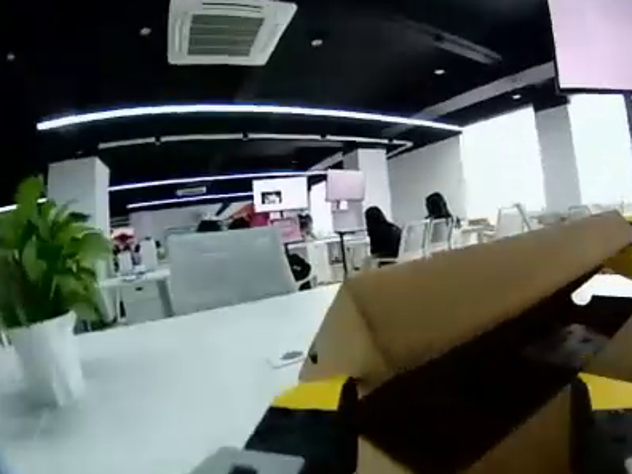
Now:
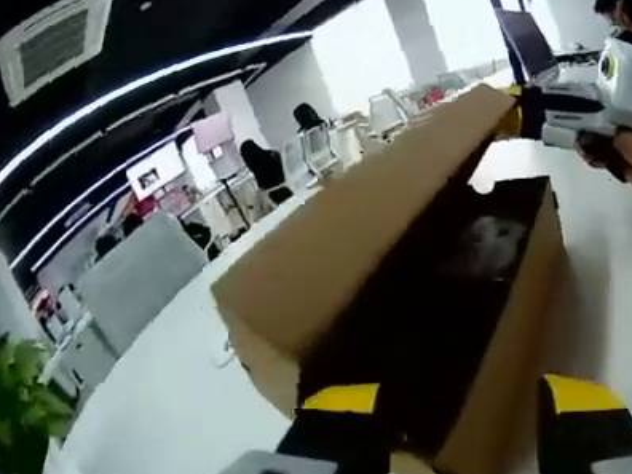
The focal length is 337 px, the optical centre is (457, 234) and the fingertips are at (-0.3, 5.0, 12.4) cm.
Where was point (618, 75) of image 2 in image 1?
out of view
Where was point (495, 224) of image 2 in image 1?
[582, 331]
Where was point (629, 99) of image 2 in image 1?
out of view
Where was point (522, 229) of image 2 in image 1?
[603, 339]
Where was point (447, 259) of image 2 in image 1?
[532, 343]
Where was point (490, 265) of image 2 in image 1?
[566, 362]
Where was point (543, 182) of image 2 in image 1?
out of view
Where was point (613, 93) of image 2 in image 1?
out of view
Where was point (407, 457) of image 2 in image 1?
out of view
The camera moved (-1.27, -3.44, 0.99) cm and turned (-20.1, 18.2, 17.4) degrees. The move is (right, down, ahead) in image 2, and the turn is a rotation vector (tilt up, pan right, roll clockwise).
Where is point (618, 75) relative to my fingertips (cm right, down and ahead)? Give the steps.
In image 1: out of view, so can't triangulate
Estimated depth ≈ 24.2 cm
Right of the camera ≈ 13.8 cm
Down from the camera ≈ -13.6 cm
Offset = (right, down, depth) - fingertips = (13.8, -13.6, 24.2) - (-0.3, 5.0, 12.4) = (14.1, -18.6, 11.8) cm
Would the fingertips close on that exact spot? no
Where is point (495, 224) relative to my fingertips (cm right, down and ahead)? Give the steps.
In image 1: (582, 331)
Lens distortion: too large to triangulate
Estimated depth ≈ 34.6 cm
Right of the camera = (x - centre x) × depth / focal length = (495 - 457) × 34.6 / 337 = 3.9 cm
Down from the camera = (y - centre y) × depth / focal length = (224 - 234) × 34.6 / 337 = -1.0 cm
Offset = (right, down, depth) - fingertips = (3.9, -1.0, 34.6) - (-0.3, 5.0, 12.4) = (4.2, -6.0, 22.2) cm
Would the fingertips close on that exact spot? no
